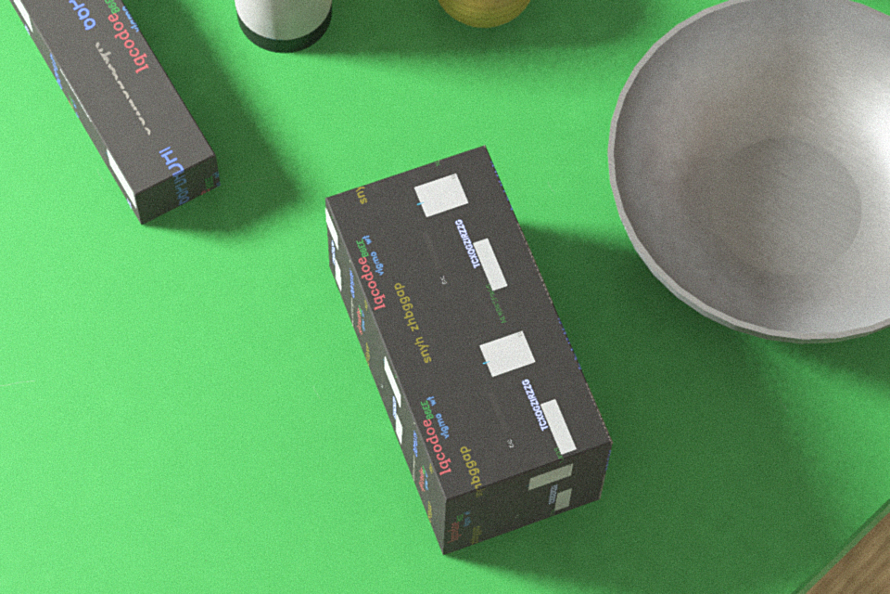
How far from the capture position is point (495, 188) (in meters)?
1.26

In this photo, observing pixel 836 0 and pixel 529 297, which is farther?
pixel 836 0

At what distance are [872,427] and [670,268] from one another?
5.12 inches

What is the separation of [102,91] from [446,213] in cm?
20.5

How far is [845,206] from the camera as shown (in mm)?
1346

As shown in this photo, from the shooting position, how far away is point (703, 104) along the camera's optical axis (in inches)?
53.39

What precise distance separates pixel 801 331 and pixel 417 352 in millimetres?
205

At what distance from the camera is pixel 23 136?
4.458 ft

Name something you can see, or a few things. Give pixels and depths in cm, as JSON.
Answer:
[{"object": "box", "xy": [466, 349], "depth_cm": 122.4}]

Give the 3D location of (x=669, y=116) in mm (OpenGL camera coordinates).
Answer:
(118, 95, -1346)

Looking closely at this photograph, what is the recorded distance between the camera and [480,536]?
4.151 feet

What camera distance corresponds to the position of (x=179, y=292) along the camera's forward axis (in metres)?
1.32

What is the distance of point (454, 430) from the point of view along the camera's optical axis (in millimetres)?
1208

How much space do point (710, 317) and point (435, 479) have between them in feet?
0.56

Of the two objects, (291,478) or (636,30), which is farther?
(636,30)

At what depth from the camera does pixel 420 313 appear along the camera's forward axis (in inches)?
48.46

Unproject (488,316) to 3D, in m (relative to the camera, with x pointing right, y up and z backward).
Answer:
(0.021, -0.009, -1.231)
